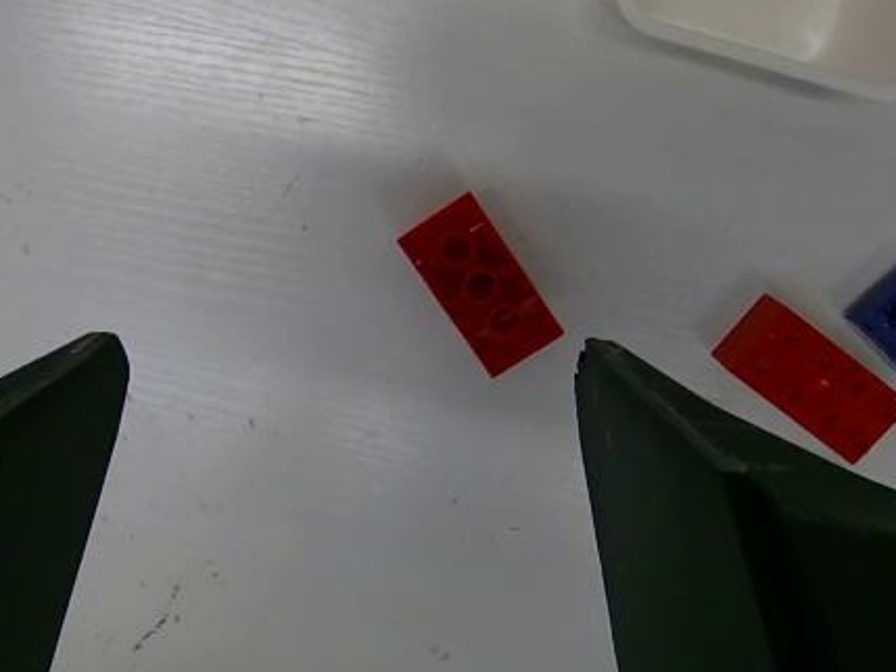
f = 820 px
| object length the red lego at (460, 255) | 6.1 cm |
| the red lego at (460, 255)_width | 3.1 cm |
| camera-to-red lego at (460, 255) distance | 29.6 cm |
